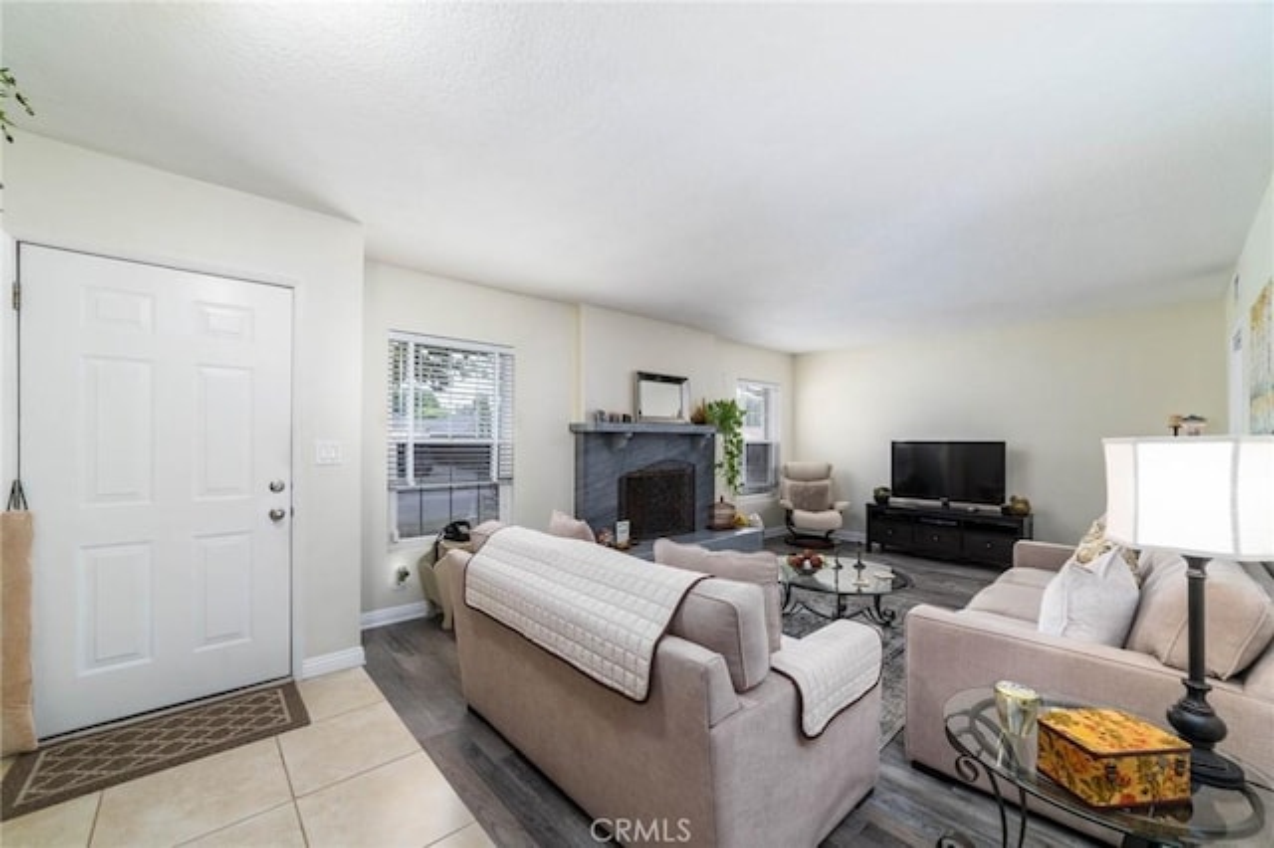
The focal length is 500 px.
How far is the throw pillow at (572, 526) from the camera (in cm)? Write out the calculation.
Edges: (547, 526), (595, 536)
Actual size ~ 24.2 cm
Size in the image = sqrt((595 - 547)**2 + (536 - 526)**2) = 49 px
Distance = focal length * actual size / size in the image = 500 * 24.2 / 49 = 246.9 cm
